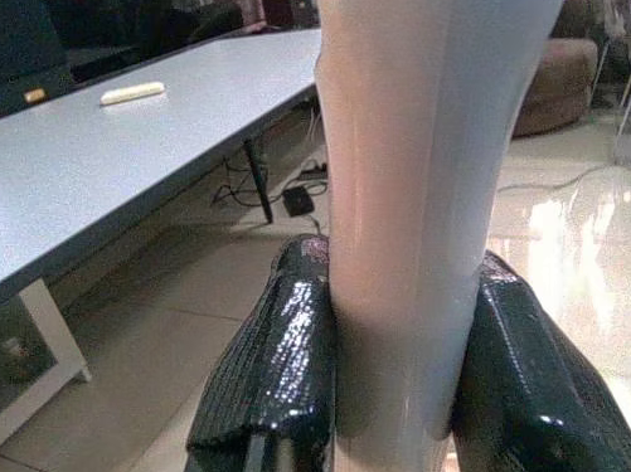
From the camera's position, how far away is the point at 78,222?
1.618 ft

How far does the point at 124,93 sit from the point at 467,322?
1.007 m

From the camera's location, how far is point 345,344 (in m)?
0.072

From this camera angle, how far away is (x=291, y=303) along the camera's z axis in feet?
0.233

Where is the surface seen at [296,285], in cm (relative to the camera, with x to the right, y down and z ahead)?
(-0.3, 0.7, 7.4)

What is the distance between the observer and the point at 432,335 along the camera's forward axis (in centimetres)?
6.7

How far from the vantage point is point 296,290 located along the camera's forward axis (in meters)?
0.073

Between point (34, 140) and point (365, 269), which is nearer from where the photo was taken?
point (365, 269)

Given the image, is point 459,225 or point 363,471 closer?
point 459,225

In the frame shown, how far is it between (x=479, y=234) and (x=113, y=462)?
1145 millimetres

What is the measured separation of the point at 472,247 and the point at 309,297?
0.077ft

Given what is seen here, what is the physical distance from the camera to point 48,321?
44.51 inches

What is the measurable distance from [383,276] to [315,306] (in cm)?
1.3

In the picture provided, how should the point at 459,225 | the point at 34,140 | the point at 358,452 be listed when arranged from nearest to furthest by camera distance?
the point at 459,225
the point at 358,452
the point at 34,140

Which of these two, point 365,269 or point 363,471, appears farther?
point 363,471

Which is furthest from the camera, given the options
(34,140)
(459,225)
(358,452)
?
(34,140)

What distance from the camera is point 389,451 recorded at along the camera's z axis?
3.17 inches

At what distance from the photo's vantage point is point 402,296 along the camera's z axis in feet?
0.206

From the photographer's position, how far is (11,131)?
0.894 metres

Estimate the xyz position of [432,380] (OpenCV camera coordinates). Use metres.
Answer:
(0.017, 0.020, 0.072)

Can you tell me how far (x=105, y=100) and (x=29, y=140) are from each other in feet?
0.571

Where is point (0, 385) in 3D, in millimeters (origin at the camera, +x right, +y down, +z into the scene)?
(-639, 304, 1099)
